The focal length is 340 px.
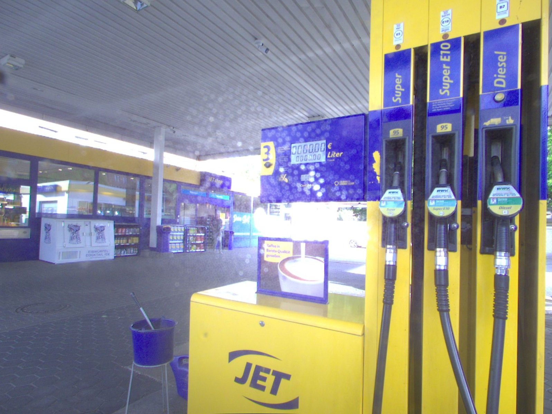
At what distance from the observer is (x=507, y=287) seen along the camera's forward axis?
23.7ft

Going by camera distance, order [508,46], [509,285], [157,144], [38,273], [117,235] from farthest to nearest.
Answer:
[157,144], [117,235], [38,273], [509,285], [508,46]

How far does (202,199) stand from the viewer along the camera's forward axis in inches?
610

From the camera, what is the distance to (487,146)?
4.09ft

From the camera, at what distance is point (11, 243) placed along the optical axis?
8.81 metres

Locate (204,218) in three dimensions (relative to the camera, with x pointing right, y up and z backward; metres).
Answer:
(-4.71, -0.72, -21.94)

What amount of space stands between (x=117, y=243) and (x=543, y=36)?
1186cm

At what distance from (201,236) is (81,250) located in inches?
228

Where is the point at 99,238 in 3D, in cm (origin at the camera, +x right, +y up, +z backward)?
(-541, -94, -1004)

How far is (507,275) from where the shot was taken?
7.29 meters

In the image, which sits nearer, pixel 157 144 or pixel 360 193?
pixel 360 193

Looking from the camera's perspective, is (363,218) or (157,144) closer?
(363,218)

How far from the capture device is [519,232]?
1123 millimetres

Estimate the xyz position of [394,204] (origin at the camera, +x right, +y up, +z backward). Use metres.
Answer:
(0.41, 0.01, -1.22)

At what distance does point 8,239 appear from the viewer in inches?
344

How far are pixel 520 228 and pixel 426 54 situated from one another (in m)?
0.61

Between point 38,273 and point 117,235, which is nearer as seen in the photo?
point 38,273

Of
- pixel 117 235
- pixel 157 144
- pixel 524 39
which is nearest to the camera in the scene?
pixel 524 39

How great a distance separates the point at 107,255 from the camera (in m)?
10.3

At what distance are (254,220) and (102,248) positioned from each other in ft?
33.0

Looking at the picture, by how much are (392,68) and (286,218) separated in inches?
954

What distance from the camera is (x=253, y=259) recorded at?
1325 centimetres

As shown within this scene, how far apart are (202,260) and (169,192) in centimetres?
816
